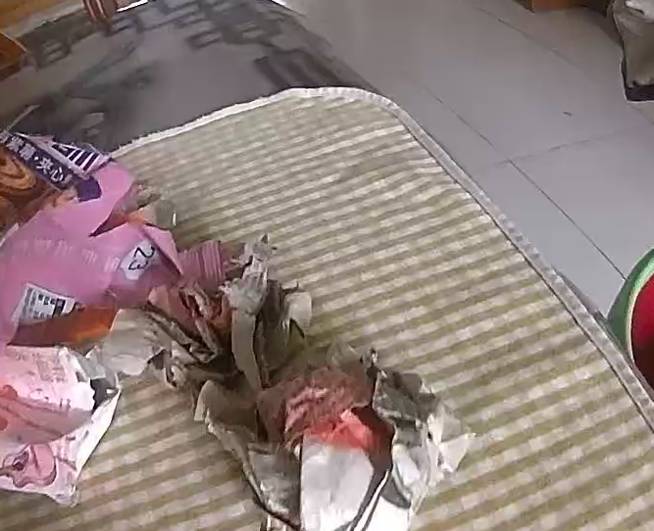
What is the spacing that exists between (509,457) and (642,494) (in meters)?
0.06

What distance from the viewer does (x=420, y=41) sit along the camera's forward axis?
7.130 feet

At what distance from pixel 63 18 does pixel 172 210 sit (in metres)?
0.53

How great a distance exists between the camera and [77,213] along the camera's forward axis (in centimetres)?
21.7

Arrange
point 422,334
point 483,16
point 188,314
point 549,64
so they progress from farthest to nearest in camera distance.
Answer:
point 483,16 → point 549,64 → point 422,334 → point 188,314

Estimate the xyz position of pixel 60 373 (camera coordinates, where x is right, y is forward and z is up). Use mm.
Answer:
(-108, 224, -41)

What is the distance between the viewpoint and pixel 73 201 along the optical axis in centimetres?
21.8

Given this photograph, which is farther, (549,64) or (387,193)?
(549,64)

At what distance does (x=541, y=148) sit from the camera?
1629mm

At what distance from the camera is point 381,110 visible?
15.71 inches

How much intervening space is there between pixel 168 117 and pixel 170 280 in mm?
249

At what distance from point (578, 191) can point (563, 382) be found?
1391 millimetres

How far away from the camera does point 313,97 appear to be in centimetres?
42.3

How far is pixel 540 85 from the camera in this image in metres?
1.88

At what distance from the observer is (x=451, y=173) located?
1.128ft

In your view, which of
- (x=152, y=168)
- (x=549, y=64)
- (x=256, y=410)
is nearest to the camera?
(x=256, y=410)

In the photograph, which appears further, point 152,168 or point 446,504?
point 152,168

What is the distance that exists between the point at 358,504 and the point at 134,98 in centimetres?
42.2

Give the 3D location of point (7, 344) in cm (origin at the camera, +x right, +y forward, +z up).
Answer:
(-12.2, 20.8, -2.6)

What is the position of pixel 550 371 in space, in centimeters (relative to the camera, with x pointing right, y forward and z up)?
(9.6, 24.4, -4.1)

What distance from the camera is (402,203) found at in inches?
12.97

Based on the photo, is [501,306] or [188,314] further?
[501,306]

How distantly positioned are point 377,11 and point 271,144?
230.6 cm
